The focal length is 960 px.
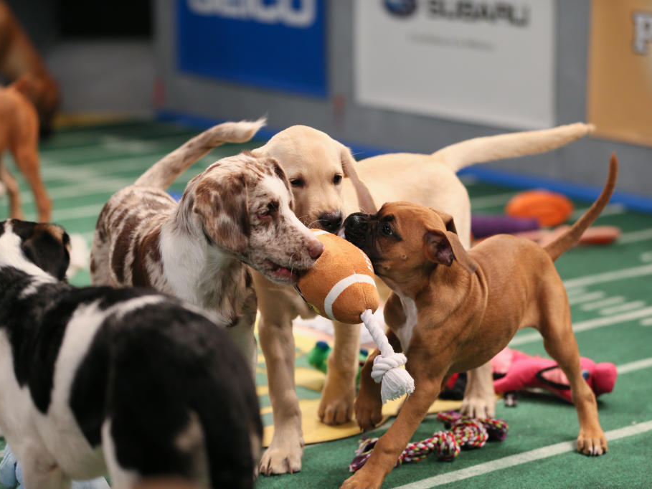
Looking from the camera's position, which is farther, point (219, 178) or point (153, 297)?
point (219, 178)

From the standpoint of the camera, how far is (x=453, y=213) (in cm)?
489

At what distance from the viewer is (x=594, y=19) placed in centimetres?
949

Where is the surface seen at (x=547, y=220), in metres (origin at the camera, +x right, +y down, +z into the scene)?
(2.03, -0.22, 8.75)

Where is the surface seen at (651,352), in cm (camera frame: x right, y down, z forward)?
(197, 65, 576)

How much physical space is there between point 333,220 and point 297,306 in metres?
0.52

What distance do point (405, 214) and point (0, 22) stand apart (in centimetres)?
1190

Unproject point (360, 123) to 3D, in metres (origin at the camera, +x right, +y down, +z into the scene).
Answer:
(0.44, -1.54, 12.22)

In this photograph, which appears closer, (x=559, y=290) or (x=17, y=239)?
(x=17, y=239)

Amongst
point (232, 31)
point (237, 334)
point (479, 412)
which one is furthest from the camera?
point (232, 31)

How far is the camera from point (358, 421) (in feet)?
14.0

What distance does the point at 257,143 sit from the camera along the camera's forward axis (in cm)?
1249

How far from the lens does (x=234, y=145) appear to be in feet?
41.4

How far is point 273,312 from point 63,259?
1.14 metres

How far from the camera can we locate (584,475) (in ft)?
13.8

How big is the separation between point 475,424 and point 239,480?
7.39ft

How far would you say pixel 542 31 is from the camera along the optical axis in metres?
9.97

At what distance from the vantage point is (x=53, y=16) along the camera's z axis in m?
16.0

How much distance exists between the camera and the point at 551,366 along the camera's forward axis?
16.7 ft

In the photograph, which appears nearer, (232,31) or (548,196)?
(548,196)

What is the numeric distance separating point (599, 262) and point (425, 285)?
4258 mm

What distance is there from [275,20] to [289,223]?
9886mm

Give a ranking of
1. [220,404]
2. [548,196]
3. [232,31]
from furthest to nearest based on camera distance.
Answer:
[232,31] > [548,196] > [220,404]
